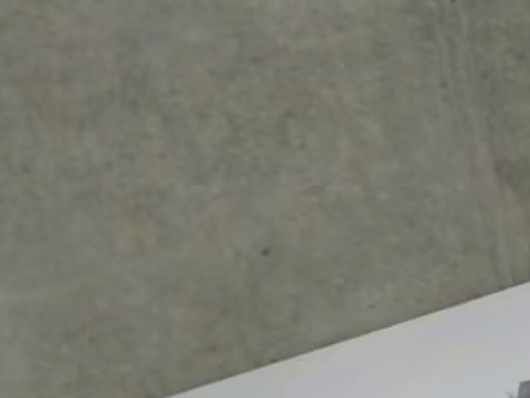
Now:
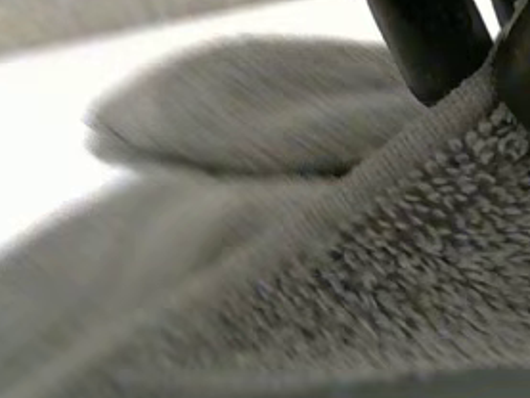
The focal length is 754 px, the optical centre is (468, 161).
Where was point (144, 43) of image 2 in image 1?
[498, 310]
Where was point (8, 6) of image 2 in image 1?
[397, 286]
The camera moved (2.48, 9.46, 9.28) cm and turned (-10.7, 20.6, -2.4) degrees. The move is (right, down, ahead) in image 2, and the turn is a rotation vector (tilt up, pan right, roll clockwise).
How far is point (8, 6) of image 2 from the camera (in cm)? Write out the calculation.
Match in image 1: (397, 286)
Lens distortion: too large to triangulate
Depth: about 54.3 cm
